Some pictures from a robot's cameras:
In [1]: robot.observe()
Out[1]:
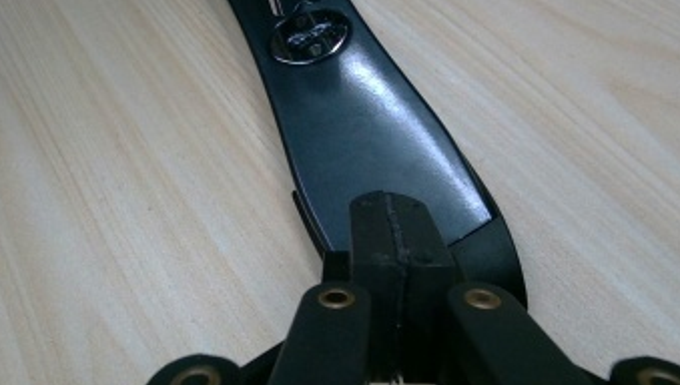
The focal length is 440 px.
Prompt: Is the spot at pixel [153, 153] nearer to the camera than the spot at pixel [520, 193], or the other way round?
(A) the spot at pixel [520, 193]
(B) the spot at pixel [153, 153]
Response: A

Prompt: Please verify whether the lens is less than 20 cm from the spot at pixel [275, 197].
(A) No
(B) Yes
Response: B

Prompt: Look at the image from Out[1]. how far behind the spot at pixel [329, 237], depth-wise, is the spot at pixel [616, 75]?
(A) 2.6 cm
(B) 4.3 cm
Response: B

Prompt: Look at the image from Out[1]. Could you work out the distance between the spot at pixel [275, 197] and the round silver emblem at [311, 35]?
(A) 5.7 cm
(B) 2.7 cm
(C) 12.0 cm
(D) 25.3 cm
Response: A

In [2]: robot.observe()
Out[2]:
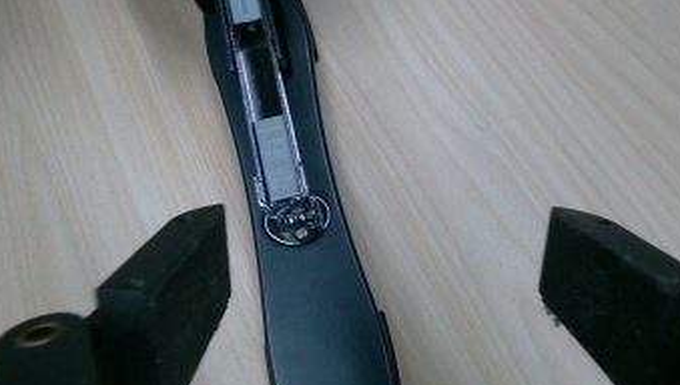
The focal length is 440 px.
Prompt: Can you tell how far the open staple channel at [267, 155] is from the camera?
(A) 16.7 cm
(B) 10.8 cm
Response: A

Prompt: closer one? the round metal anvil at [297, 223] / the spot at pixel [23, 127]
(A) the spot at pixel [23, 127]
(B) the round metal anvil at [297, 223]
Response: B

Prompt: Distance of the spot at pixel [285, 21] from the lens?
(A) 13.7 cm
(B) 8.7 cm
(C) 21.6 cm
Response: C

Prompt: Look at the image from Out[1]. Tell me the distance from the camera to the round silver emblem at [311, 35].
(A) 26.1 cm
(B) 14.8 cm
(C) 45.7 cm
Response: B

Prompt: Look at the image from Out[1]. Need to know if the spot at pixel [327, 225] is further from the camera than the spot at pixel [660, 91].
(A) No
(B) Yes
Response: A

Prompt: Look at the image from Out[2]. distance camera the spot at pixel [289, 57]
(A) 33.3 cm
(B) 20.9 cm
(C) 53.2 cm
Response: B

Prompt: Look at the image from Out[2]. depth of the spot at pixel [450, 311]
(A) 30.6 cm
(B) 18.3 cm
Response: B

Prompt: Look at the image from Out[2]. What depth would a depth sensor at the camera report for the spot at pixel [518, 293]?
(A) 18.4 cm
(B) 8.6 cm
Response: A

